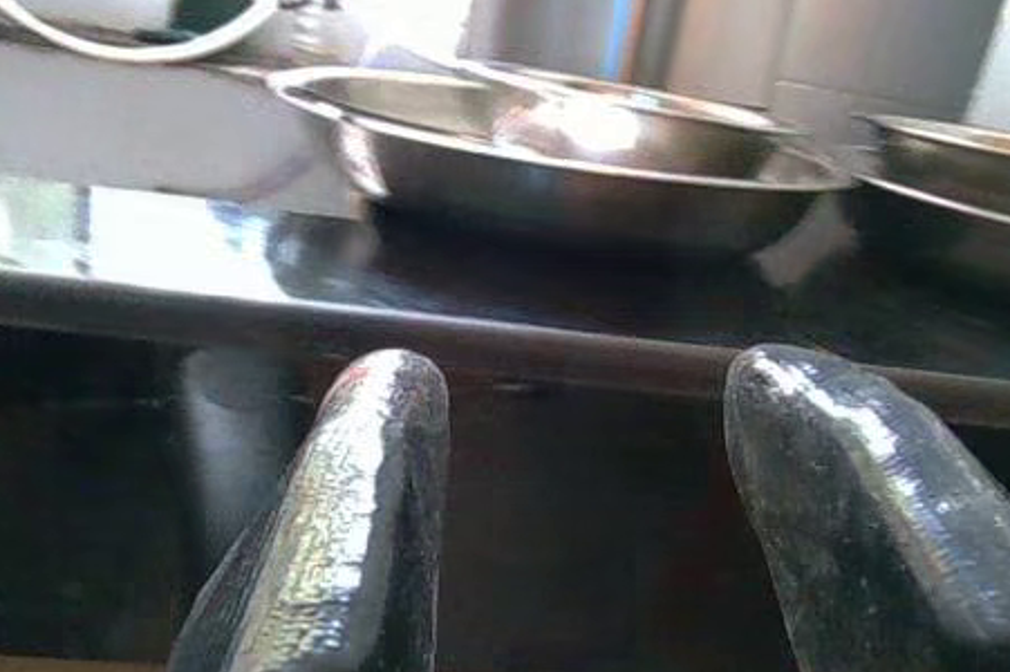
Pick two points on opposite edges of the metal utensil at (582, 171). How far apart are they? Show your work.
Physical size ~ 15.1 cm
Edges: (316, 125), (805, 211)
Size in the image = sqrt((805 - 316)**2 + (211 - 125)**2) = 497 px
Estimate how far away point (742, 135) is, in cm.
29.7
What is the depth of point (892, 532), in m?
0.065
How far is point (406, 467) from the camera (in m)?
0.073
